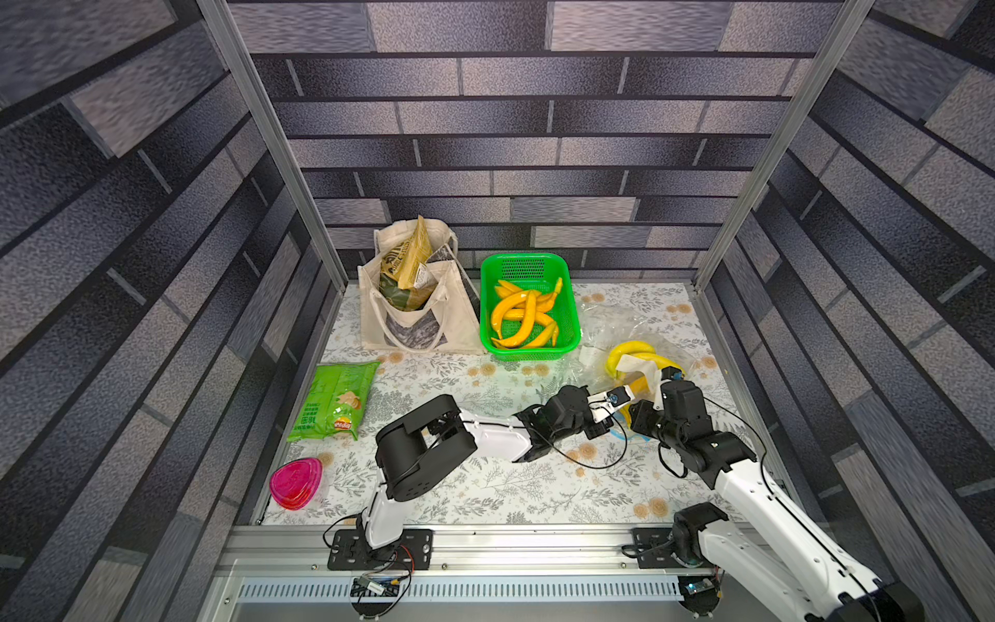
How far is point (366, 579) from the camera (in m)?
0.723
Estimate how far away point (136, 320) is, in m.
0.562
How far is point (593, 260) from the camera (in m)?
1.229
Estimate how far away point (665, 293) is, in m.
1.214
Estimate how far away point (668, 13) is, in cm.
73.8
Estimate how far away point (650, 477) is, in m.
0.848
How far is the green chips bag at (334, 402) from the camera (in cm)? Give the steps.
Real size ≈ 14.5 cm
Edges: (306, 393), (363, 410)
Size in the image = √((363 − 306)² + (410 − 393)²) = 59 px
Focal length ≈ 380 px
Depth = focal length × real size ÷ size in the image = 380 × 14.5 ÷ 59 = 93.4 cm
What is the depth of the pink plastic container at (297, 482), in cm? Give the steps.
Real size ≈ 9.9 cm
Edges: (297, 456), (297, 509)
Size in the image = 509 − 456 = 53 px
Depth = focal length × real size ÷ size in the image = 380 × 9.9 ÷ 53 = 71.0 cm
